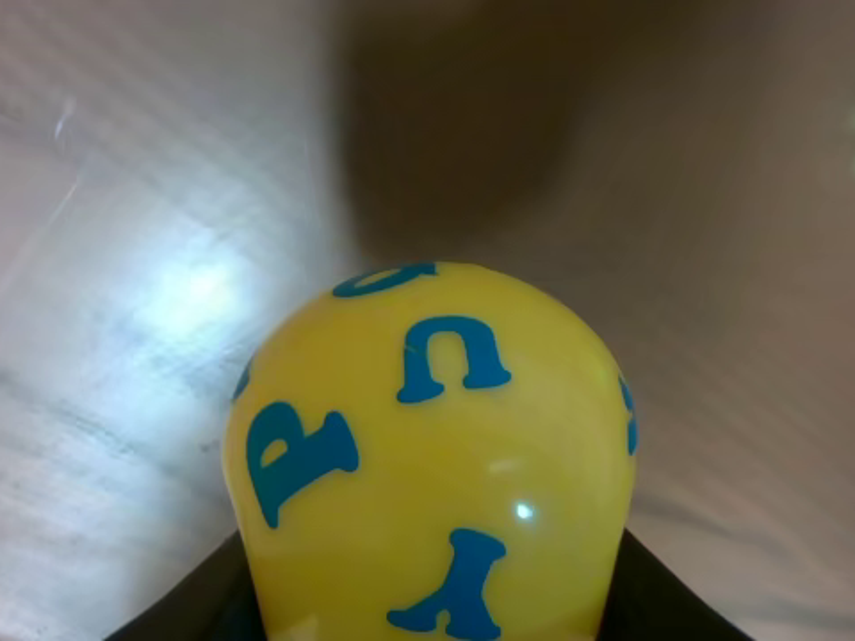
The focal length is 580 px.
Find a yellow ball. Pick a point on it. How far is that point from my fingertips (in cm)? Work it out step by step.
Where the fingertips would meet: pixel (416, 525), depth ~ 9.5 cm
Yellow ball: pixel (431, 435), depth ~ 5.9 cm
Ahead = object depth - fingertip depth = 5.9 - 9.5 = -3.6 cm
Right of the fingertips ~ 0.2 cm
Down from the fingertips ~ -2.2 cm
Distance = sqrt(ahead**2 + right**2 + down**2) = sqrt((-3.6)**2 + 0.2**2 + (-2.2)**2) = 4.2 cm
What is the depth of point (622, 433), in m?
0.07
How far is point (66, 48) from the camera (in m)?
0.13
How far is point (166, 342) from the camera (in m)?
0.16
